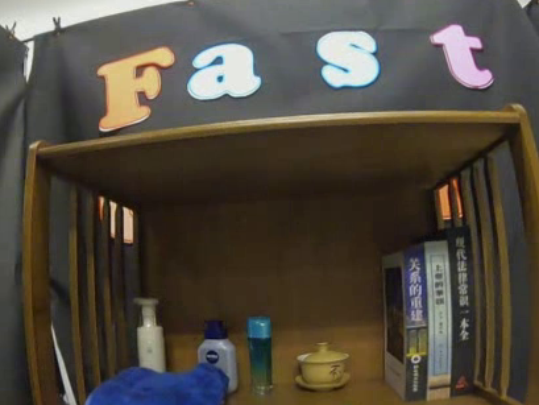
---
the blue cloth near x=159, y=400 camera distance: 46.0 cm
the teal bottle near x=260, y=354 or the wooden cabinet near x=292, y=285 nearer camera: the teal bottle
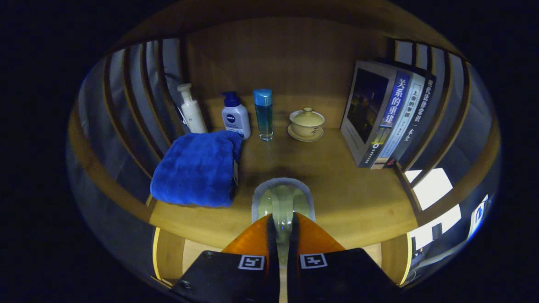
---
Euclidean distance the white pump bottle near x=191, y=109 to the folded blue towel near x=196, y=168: 18.4 cm
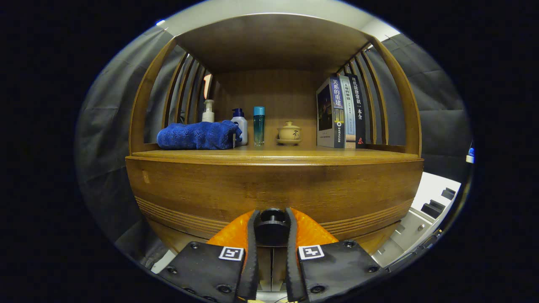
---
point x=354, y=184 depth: 15.9 cm
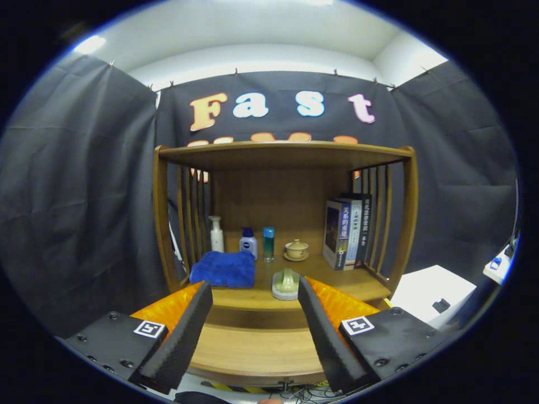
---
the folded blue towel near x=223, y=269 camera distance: 45.4 cm
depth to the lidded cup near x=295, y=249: 63.0 cm
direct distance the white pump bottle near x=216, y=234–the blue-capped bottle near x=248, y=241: 11.9 cm
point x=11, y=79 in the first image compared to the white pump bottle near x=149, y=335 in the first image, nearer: the white pump bottle near x=149, y=335 in the first image
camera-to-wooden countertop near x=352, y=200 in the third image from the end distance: 23.7 cm
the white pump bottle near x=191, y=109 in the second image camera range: 32.4 cm
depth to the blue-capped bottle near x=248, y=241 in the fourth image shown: 63.8 cm
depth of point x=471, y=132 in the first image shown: 47.2 cm
